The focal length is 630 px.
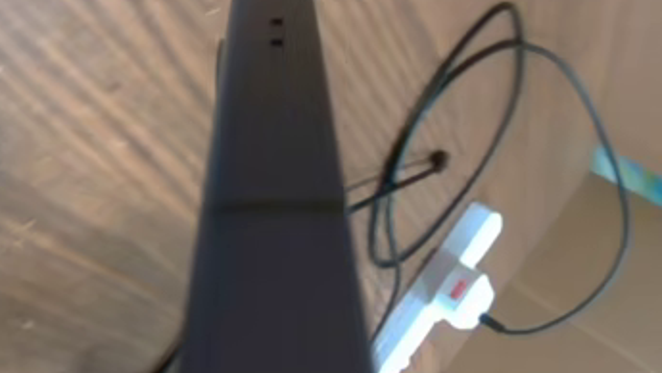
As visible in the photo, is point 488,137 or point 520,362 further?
point 520,362

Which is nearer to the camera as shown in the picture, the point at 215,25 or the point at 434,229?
the point at 215,25

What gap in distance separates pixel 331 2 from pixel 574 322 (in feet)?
2.523

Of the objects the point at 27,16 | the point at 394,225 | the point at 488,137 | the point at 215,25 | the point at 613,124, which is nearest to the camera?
the point at 27,16

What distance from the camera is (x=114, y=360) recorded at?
10.71 inches

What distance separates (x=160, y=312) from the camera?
28.2 cm

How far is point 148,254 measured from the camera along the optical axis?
0.256m

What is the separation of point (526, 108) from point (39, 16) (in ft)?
1.545

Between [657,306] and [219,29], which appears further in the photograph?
[657,306]

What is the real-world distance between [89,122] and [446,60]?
0.246 m

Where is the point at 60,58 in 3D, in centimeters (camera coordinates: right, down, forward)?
(-8.1, -3.8, 18.2)

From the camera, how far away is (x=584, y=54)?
61.6 cm

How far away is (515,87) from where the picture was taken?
1.683ft

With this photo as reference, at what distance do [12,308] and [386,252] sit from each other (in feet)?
0.992

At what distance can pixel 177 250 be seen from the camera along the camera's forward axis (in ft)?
0.887

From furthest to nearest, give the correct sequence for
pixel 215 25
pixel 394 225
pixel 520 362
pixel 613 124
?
pixel 520 362 → pixel 613 124 → pixel 394 225 → pixel 215 25

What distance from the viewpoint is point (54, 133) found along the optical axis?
19.2 centimetres

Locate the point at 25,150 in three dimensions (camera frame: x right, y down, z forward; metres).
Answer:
(-0.094, -0.011, 0.187)

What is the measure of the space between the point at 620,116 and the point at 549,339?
12.69 inches

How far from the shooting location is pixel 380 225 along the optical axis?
0.436 metres

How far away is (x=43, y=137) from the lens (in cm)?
18.9

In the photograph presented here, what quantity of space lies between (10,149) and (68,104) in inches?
0.88

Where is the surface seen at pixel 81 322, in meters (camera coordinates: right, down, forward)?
(-0.102, 0.055, 0.243)
